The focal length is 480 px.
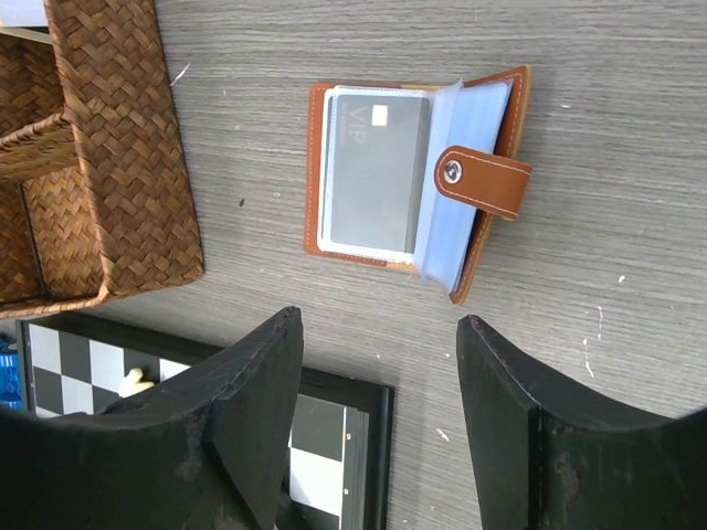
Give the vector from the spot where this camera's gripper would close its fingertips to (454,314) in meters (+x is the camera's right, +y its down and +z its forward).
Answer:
(0.051, 0.011, 0.124)

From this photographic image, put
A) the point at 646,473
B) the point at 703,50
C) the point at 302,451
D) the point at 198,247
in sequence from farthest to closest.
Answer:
the point at 198,247 > the point at 302,451 > the point at 703,50 > the point at 646,473

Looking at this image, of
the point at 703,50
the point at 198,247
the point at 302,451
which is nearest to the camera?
the point at 703,50

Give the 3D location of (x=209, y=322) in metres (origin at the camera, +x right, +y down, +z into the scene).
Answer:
(-0.105, 0.043, 0.359)

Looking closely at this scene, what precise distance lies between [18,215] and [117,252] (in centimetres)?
20.8

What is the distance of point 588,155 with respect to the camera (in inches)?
9.05

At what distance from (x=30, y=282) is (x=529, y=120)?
0.426 m

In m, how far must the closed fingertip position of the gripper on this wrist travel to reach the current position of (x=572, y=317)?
0.144

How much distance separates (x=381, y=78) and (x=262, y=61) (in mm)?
84

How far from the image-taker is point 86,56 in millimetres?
289

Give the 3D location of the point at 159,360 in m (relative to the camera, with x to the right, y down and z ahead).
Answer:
(-0.131, 0.065, 0.334)

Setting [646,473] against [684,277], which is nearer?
[646,473]

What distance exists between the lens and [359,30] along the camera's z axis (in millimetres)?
275

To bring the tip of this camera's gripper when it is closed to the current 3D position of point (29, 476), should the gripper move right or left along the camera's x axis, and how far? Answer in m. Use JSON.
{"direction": "left", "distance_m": 0.035}

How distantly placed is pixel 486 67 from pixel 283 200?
148 millimetres

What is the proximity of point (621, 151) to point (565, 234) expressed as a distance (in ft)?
0.157

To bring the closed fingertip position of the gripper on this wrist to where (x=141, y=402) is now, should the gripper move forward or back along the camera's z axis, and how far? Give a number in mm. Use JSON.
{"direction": "back", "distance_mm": 70}

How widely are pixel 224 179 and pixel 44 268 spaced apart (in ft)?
0.728

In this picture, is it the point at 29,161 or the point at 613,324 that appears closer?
the point at 613,324

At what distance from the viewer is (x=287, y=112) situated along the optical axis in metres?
0.304

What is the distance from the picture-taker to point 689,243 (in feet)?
0.706

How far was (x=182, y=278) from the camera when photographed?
0.341 metres

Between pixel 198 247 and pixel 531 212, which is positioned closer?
pixel 531 212

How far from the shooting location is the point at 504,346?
0.357ft

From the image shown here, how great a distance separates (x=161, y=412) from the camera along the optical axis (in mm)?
72

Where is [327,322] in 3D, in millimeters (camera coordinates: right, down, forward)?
(-16, 38, 313)

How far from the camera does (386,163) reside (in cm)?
27.2
